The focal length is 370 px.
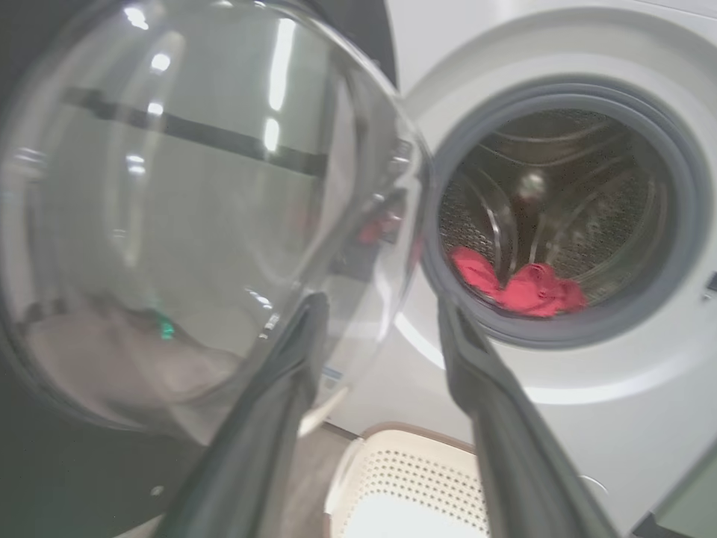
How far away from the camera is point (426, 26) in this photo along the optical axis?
0.409 meters

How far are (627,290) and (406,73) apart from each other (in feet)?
1.314

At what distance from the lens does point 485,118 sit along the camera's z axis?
0.432 metres

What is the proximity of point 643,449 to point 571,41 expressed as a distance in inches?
21.75

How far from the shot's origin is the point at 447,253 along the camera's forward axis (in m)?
0.590

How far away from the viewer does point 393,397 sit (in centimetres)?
61.1

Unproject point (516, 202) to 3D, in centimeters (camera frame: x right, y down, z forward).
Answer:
(32.9, -13.9, 73.8)

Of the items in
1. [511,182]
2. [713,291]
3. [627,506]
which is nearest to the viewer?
[713,291]

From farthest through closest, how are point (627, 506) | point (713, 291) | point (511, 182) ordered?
point (511, 182), point (627, 506), point (713, 291)

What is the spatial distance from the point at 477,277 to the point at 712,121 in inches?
13.47

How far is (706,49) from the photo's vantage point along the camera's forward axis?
32.2 cm

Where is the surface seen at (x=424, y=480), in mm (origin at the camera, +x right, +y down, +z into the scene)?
(108, 348, 575)

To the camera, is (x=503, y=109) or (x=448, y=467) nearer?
(x=503, y=109)

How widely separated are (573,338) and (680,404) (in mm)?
164

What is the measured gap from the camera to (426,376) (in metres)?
0.570

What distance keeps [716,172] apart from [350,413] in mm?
633

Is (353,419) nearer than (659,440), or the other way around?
(659,440)

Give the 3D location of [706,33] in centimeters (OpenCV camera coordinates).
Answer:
(33.8, -23.2, 31.6)

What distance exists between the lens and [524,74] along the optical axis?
0.401m

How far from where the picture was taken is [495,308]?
0.558 metres

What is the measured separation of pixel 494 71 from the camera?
411mm

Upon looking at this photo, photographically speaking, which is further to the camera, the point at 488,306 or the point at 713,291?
the point at 488,306

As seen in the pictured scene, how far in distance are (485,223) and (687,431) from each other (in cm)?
49.8
